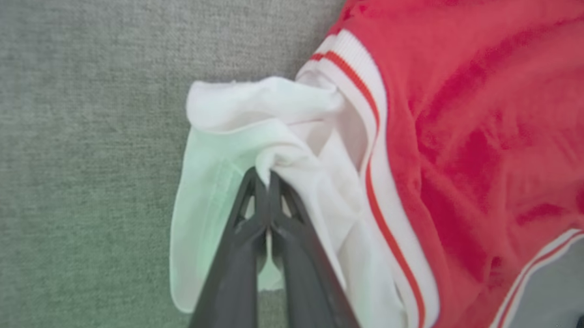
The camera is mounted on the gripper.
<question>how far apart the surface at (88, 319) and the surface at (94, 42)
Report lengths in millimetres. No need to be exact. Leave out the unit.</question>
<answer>95</answer>
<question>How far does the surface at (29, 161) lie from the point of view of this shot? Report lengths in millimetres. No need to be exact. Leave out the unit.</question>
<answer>96</answer>
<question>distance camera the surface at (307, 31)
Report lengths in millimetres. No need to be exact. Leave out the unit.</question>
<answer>121</answer>
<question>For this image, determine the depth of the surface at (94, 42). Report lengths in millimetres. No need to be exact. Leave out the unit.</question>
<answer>97</answer>
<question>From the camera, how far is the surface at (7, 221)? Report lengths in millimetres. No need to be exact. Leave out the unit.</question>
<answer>97</answer>
